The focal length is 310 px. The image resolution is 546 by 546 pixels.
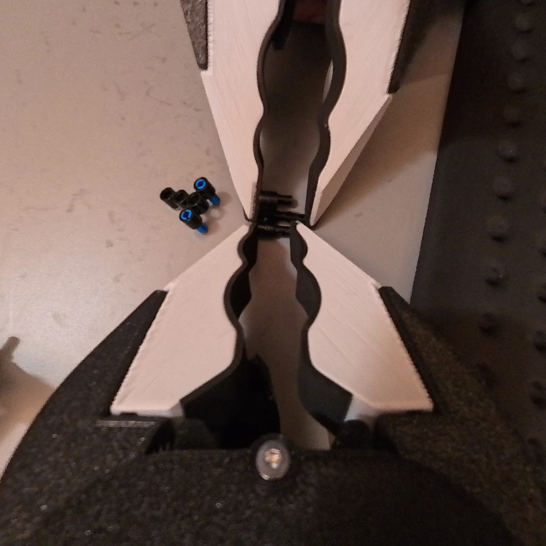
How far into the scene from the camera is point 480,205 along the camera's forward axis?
145 mm

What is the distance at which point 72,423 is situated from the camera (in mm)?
62

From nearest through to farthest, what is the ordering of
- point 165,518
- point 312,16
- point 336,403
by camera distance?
point 165,518 → point 336,403 → point 312,16

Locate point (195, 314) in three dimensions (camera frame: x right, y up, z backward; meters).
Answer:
(-0.021, -0.011, -0.086)

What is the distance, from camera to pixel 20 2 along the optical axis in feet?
0.558

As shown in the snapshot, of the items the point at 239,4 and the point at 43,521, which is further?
the point at 239,4

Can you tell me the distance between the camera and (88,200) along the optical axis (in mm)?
152

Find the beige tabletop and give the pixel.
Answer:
[65, 124]

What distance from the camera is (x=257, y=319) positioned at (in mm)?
147

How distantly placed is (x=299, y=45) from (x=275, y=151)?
73 mm

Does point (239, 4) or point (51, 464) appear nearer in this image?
point (51, 464)

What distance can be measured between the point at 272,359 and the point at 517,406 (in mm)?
101

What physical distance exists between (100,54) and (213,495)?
0.696 feet

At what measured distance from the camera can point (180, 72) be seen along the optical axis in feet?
0.555

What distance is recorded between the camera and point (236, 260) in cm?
10.7

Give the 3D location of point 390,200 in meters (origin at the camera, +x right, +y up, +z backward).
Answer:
(0.062, 0.039, -0.163)

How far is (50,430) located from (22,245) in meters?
0.119

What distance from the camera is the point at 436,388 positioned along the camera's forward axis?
68mm
